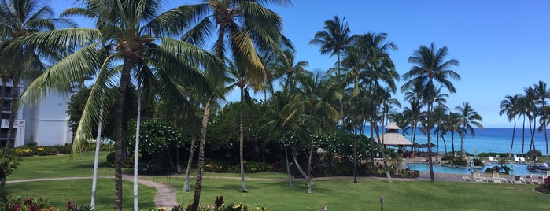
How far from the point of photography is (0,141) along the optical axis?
51469 mm

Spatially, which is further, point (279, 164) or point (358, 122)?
point (358, 122)

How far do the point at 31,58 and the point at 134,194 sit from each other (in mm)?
6365

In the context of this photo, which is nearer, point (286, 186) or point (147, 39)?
point (147, 39)

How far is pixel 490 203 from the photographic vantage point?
20141mm

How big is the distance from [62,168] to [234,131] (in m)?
14.4

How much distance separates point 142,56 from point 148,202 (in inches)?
356

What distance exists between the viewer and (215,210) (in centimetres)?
1146

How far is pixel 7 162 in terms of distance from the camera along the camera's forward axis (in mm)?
11852

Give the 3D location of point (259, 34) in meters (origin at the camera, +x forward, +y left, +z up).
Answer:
(12.65, 0.52, 2.37)

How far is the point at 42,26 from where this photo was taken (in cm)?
1588

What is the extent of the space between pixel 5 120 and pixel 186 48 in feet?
178

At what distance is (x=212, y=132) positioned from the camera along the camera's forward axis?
3212 centimetres

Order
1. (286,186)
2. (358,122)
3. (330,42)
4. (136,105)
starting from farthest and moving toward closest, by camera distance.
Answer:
(358,122)
(330,42)
(286,186)
(136,105)

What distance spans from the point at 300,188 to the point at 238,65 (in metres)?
13.9

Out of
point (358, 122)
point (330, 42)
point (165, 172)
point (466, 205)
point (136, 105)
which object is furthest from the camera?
point (358, 122)

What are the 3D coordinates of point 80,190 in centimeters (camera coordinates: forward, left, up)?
(1973, 1009, -443)

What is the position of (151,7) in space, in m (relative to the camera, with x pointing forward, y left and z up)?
(11.05, 3.59, 2.85)

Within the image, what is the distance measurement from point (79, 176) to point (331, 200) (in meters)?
17.3

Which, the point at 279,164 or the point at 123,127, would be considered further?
the point at 279,164

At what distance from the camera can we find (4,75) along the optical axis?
17984 mm

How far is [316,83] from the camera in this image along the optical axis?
2230cm

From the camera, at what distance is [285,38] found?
13477 mm
